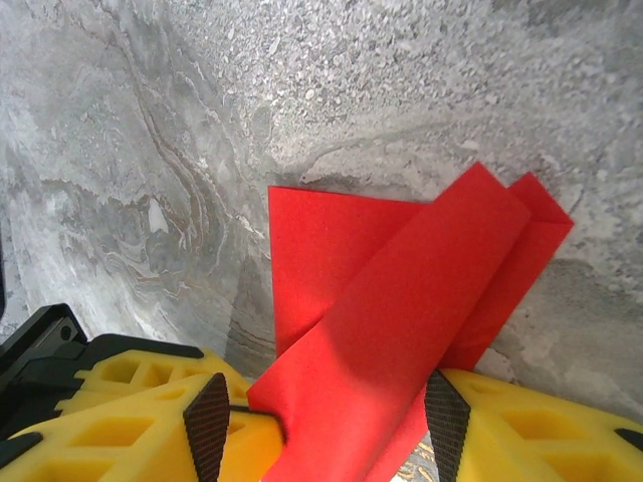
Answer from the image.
How far ahead of the fingertips, in the direction they point, is the red paper located at <343, 389>? Reply in plain English. Answer: 0.2 inches forward.
